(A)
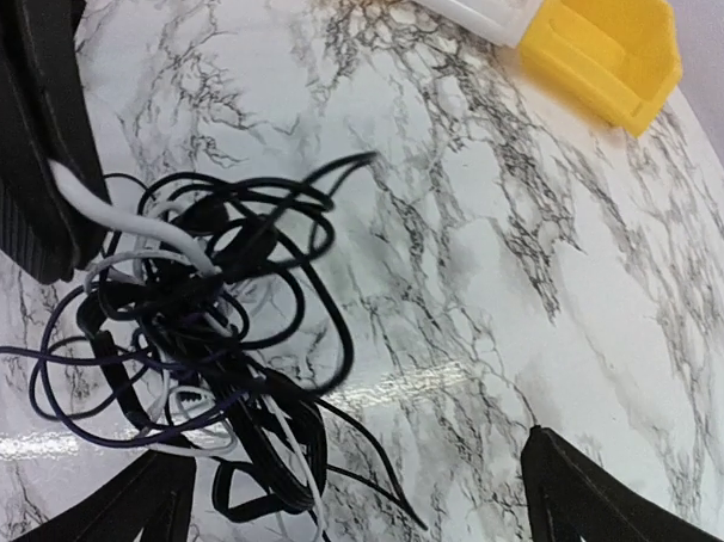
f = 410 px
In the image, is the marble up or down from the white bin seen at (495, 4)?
down
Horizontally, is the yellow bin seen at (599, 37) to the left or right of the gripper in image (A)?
right
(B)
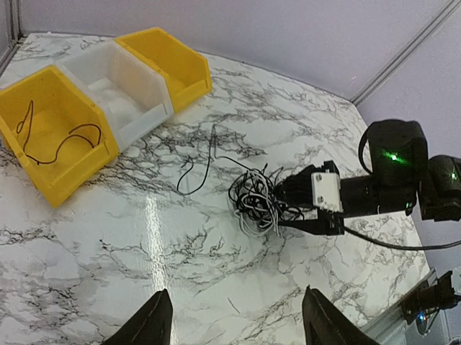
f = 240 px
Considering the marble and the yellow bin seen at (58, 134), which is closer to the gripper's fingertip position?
marble
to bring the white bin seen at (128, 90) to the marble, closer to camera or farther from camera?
closer
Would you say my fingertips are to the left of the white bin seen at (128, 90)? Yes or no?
no
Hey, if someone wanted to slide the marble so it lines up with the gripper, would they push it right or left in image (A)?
left
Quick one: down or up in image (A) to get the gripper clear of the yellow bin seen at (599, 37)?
down
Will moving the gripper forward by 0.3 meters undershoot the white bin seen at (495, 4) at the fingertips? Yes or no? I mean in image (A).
no
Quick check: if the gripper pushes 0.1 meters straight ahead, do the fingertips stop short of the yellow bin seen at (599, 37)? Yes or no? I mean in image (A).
yes
